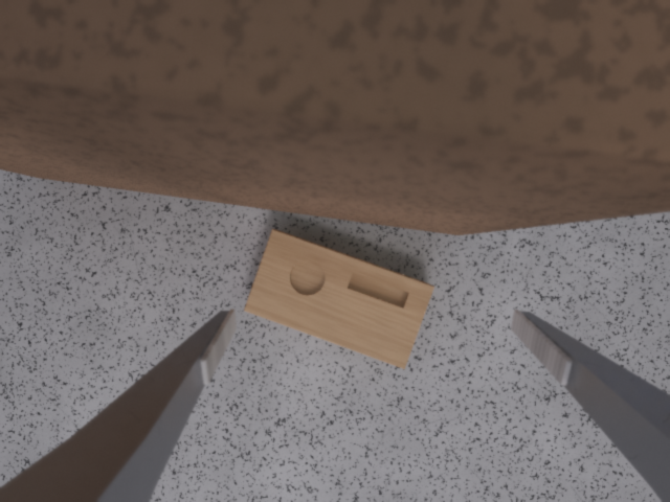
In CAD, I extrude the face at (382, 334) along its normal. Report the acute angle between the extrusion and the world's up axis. 0 degrees
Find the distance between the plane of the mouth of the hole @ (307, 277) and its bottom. 0.3 cm
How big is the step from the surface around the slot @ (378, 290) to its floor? 0.4 cm
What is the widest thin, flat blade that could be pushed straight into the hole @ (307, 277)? 1.8 cm
